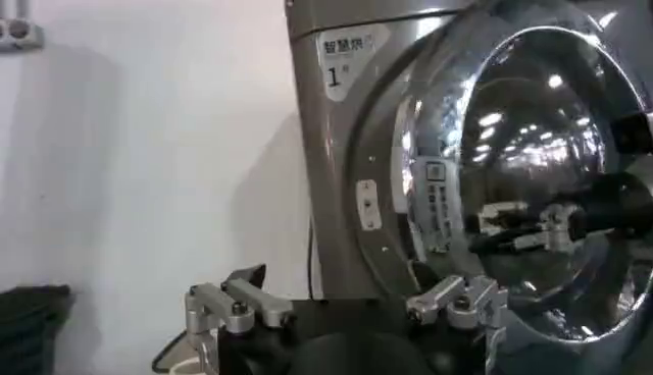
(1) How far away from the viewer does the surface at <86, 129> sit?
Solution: 1.34 meters
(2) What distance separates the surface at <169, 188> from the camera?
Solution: 1.33 meters
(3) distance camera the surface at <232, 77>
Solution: 1.38 meters
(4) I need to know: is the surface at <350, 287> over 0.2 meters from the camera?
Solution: Yes
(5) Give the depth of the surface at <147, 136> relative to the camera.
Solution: 1.35 meters
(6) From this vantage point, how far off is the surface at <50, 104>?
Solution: 1.34 meters
